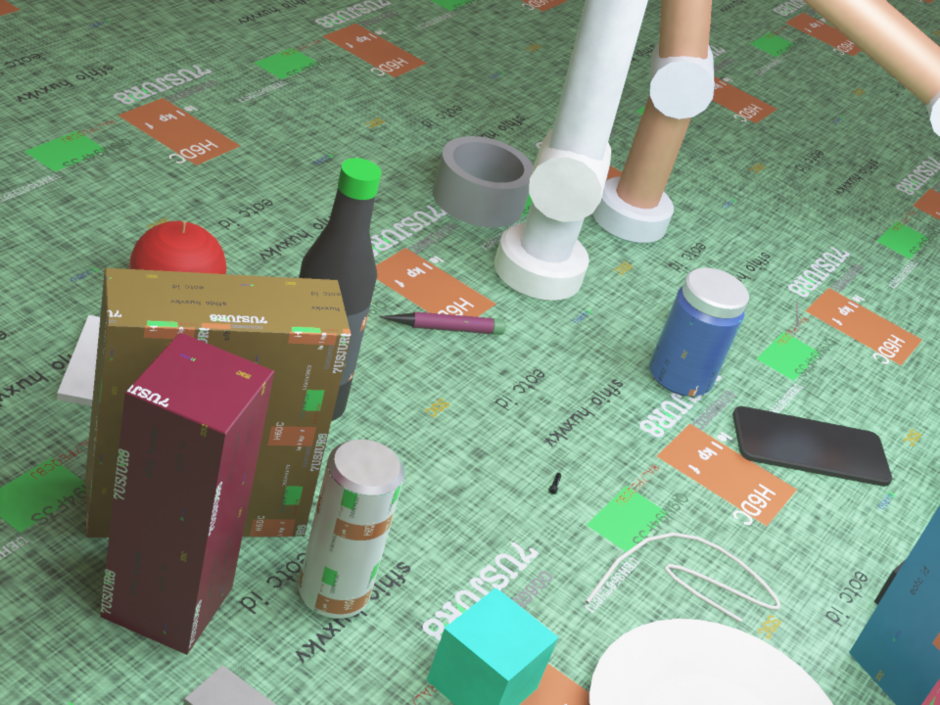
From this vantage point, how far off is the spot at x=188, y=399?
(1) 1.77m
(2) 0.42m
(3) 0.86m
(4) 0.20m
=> (3) 0.86m
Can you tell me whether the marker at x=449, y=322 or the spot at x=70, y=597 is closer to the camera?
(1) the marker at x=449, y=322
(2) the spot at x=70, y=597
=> (2) the spot at x=70, y=597
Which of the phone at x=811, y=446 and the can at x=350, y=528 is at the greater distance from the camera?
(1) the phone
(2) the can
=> (1) the phone
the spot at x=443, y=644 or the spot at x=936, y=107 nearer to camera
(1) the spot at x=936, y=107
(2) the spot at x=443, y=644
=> (2) the spot at x=443, y=644
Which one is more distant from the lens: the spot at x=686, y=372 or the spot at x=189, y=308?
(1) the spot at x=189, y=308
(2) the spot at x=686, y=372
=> (2) the spot at x=686, y=372
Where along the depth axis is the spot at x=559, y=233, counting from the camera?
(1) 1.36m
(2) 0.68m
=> (1) 1.36m
